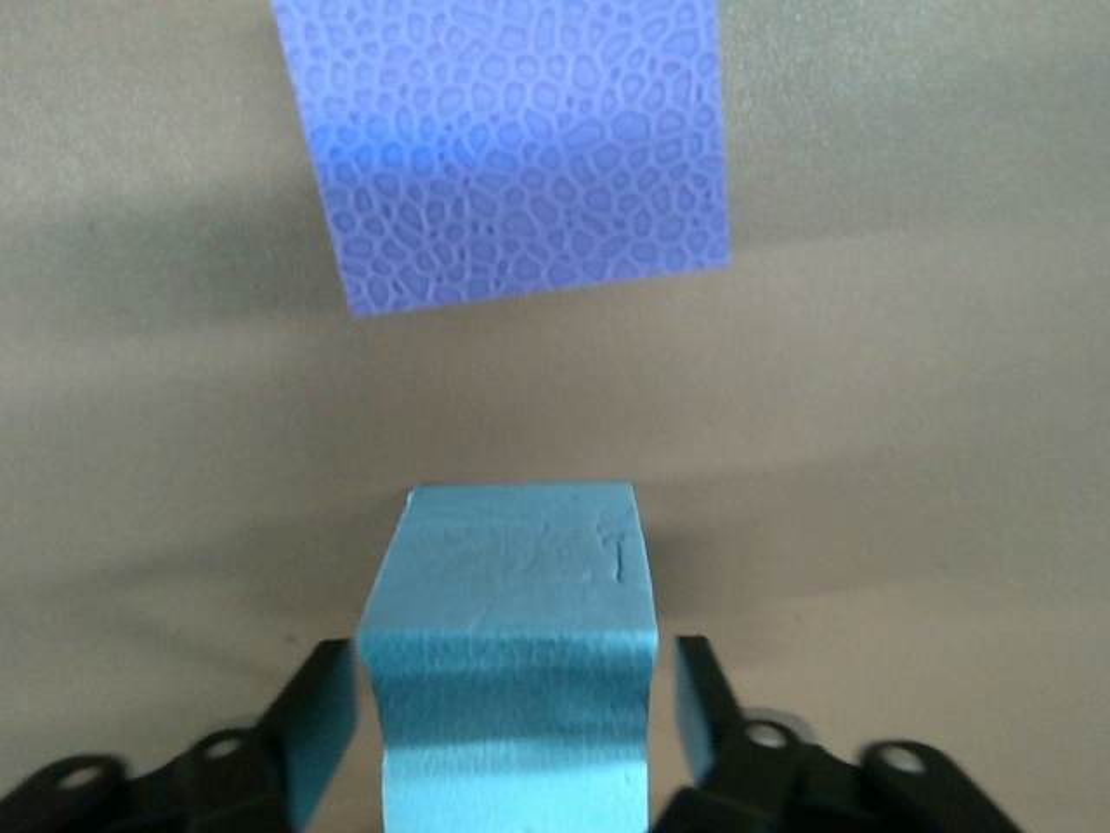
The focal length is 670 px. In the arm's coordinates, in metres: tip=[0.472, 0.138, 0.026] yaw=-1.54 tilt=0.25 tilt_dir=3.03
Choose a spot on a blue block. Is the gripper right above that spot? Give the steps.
Blue block: pixel (512, 695)
Spot straight below the gripper: (515, 663)
Offset right in the picture: about 0.003 m
Offset up in the picture: about 0.017 m (as if seen from straight overhead; perspective puts the point's pixel below the landing spot)
Picture right, in the arm's axes = (cos(yaw), sin(yaw)) = (cos(-1.54), sin(-1.54)) = (0.031, -1.000)
Picture up, in the arm's axes = (-sin(yaw), cos(yaw)) = (1.000, 0.031)
Move = offset right * picture right + offset up * picture up = 0.003 * (0.031, -1.000) + 0.017 * (1.000, 0.031) = (0.017, -0.002) m
Target = tip + move = (0.472, 0.138) + (0.017, -0.002) = (0.489, 0.136) m
Length of the move = sqrt(0.017^2 + (-0.002)^2) = 0.017 m
Lined up (within 0.02 m)? 0.017 < 0.02, so yes
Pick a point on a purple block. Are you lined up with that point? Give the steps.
Purple block: pixel (512, 148)
Spot straight below the gripper: (515, 663)
Offset right in the picture: about 0.006 m
Offset up in the picture: about 0.116 m
Picture right, in the arm's axes = (cos(yaw), sin(yaw)) = (cos(-1.54), sin(-1.54)) = (0.031, -1.000)
Picture up, in the arm's axes = (-sin(yaw), cos(yaw)) = (1.000, 0.031)
Move = offset right * picture right + offset up * picture up = 0.006 * (0.031, -1.000) + 0.116 * (1.000, 0.031) = (0.116, -0.002) m
Target = tip + move = (0.472, 0.138) + (0.116, -0.002) = (0.588, 0.136) m
Length of the move = sqrt(0.116^2 + (-0.002)^2) = 0.116 m
Lined up (within 0.02 m)? 0.116 >= 0.02, so no
